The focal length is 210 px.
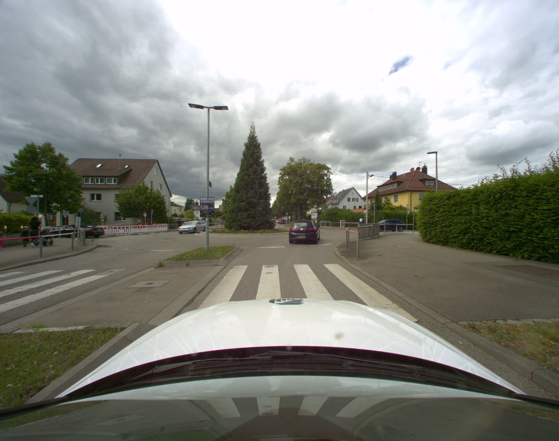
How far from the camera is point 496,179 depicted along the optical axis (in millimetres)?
7732

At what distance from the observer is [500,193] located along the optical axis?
23.6 feet

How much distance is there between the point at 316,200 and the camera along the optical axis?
4359cm

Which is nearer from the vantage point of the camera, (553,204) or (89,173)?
(553,204)

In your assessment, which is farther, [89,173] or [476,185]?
[89,173]

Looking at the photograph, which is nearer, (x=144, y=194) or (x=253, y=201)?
(x=253, y=201)

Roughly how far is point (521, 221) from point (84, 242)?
2166 cm

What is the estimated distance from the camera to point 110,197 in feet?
111

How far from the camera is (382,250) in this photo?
886cm

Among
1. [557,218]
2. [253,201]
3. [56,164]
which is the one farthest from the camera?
[56,164]

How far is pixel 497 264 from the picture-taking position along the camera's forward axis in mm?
6028

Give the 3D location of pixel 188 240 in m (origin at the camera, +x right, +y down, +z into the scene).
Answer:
(-7.37, 1.61, 16.23)

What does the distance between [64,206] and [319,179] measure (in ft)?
134

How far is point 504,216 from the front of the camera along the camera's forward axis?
22.9ft

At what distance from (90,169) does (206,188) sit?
136ft

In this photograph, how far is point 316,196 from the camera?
44931 millimetres

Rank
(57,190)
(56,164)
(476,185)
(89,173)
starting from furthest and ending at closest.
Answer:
(89,173) → (57,190) → (56,164) → (476,185)

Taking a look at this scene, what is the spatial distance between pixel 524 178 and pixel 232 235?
17713 millimetres

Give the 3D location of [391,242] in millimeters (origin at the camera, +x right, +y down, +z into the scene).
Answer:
(6118, 1269, 11795)

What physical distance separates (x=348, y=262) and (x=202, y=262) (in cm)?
496

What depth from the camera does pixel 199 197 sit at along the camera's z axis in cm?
870

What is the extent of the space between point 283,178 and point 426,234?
1554 inches

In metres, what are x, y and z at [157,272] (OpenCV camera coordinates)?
(-3.67, 1.54, 6.13)
